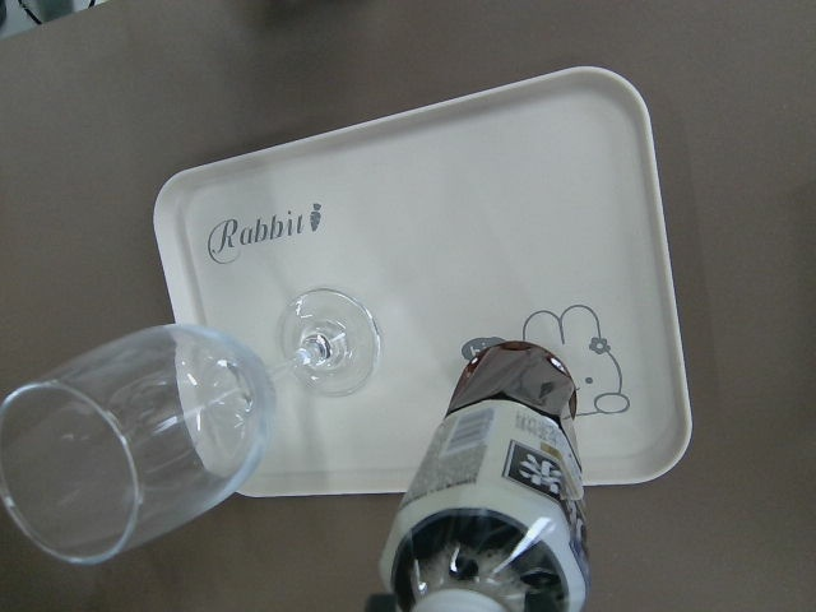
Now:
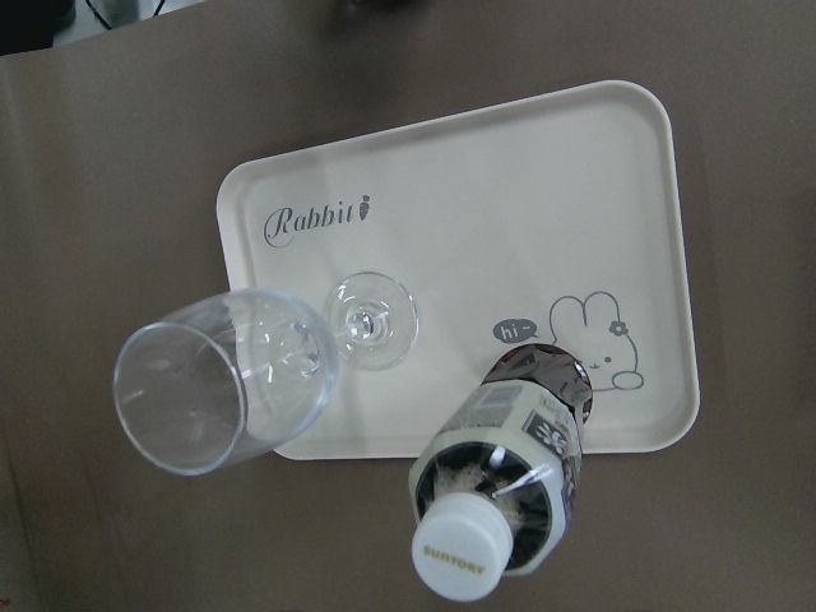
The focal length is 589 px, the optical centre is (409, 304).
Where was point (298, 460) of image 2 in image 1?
[260, 498]
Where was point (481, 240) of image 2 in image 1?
[445, 250]
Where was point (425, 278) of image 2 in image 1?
[385, 294]
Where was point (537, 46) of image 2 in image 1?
[498, 31]
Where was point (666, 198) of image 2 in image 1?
[647, 198]
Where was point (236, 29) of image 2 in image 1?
[166, 22]
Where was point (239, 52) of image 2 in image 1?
[170, 48]
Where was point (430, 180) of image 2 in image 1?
[386, 185]
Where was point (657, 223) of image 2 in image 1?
[638, 227]
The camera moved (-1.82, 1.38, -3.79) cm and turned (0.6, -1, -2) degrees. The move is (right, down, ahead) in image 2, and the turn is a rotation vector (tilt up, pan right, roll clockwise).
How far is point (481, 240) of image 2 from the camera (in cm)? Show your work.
Same point in image 1: (445, 250)
Lens distortion: small
With the camera's turn undone = (445, 250) rotated by (-0.6, 1, 2) degrees = (457, 258)
Shift in x = 457 - 481 = -24 px
Pixels from centre = 457 - 409 = 48 px
Depth = (focal length × move right - pixels from centre × move ahead) / shift = (589 × (-1.82) - 48 × (-3.79)) / (-24) = (-1071.98 - (-181.92)) / (-24) = -890.06 / (-24) = 37.1 cm
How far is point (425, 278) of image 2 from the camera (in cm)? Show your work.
Same point in image 1: (385, 294)
Lens distortion: small
With the camera's turn undone = (385, 294) rotated by (-0.6, 1, 2) degrees = (396, 300)
Shift in x = 396 - 425 = -29 px
Pixels from centre = 396 - 409 = -13 px
Depth = (focal length × move right - pixels from centre × move ahead) / shift = (589 × (-1.82) - (-13) × (-3.79)) / (-29) = (-1071.98 - 49.27) / (-29) = -1121.25 / (-29) = 38.7 cm
